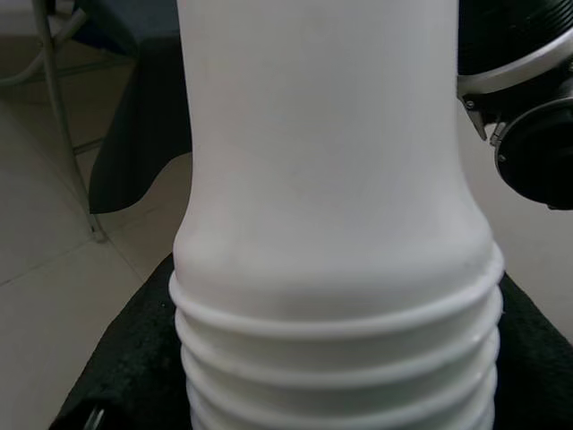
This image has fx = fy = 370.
### I want the one farther from the camera, the surface at 64,219 or the surface at 354,331.
The surface at 64,219

### Estimate how far the surface at 530,55 lies from the surface at 354,331 in the physical scene.
195 millimetres

### If I'm looking through this camera, how far away is the surface at 195,408?
61 millimetres

### Straight-line distance, the surface at 195,408 to the surface at 392,391?
33 millimetres

### Give me the range from the camera to the surface at 530,55.
185 millimetres

### depth from camera for the surface at 392,391
58 millimetres

### Is the surface at 476,76 nearer the camera than the surface at 55,255 is? Reply YES or NO.
YES

### The surface at 55,255 is how far from the surface at 476,76?
872 millimetres

